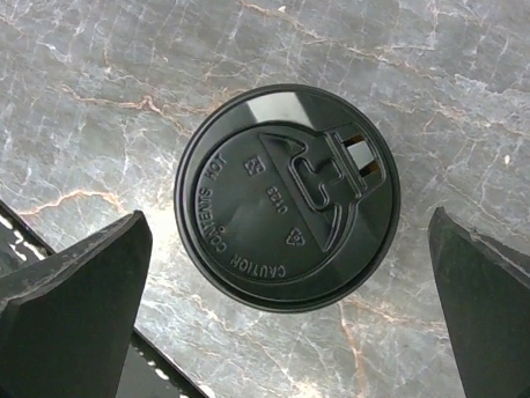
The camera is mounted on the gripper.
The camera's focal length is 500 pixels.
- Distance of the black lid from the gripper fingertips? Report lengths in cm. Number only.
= 4.1
